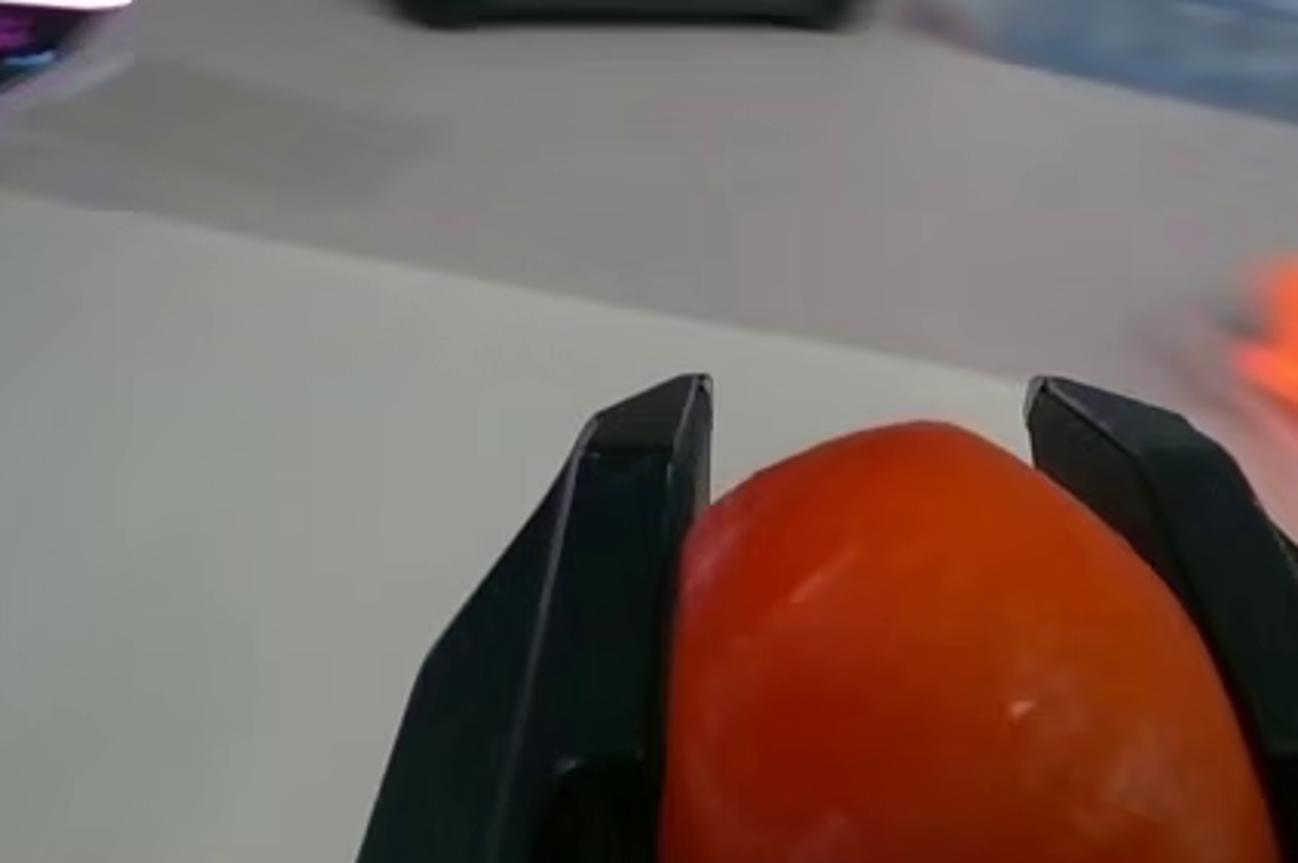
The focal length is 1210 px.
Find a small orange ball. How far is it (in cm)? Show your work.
Pixel: (959, 754)
Opposite edges: (671, 727), (1231, 713)
Apparent size = √((1231 − 671)² + (727 − 713)²) = 560 px
Real size ≈ 2.9 cm
Distance from the camera = focal length × real size ÷ apparent size = 1210 × 2.9 ÷ 560 = 6.3 cm
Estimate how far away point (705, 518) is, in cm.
7.5
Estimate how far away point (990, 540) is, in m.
0.065
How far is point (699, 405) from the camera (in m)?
0.091
